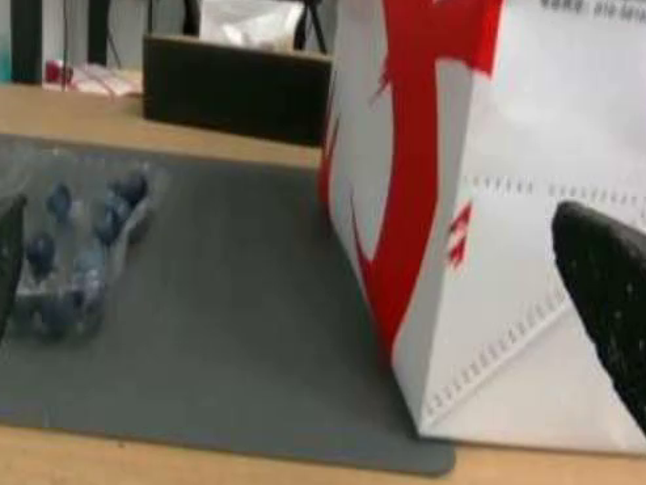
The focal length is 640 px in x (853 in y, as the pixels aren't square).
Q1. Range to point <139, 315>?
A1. Around 36.1 centimeters

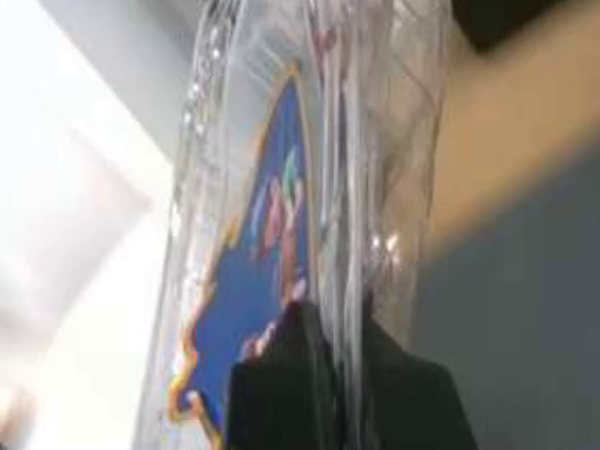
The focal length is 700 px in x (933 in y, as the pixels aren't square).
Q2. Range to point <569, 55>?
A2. Around 42.1 centimeters

